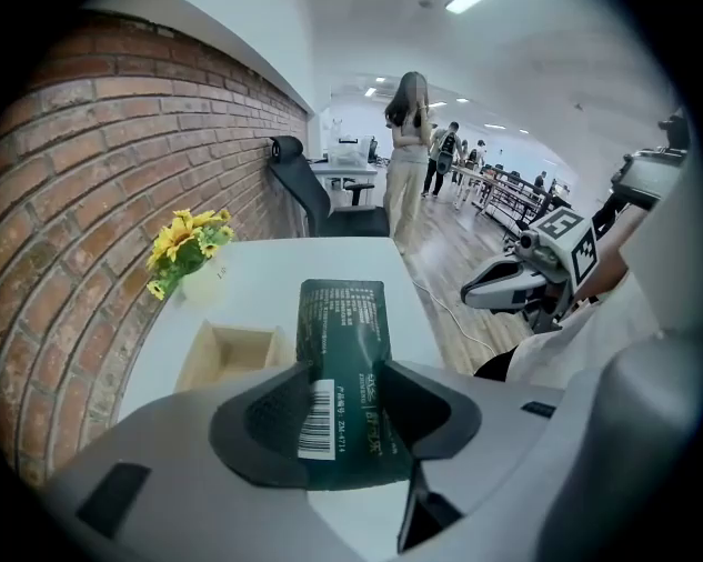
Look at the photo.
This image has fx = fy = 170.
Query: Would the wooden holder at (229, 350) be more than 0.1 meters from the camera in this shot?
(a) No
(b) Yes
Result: b
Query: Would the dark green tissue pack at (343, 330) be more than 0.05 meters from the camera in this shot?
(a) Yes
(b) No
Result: a
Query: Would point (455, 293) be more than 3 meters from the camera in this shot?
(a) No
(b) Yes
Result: a
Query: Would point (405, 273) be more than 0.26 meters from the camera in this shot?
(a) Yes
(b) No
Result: a
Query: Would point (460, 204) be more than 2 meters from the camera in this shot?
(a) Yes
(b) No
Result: a
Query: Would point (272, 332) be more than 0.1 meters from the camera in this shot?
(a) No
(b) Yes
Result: b
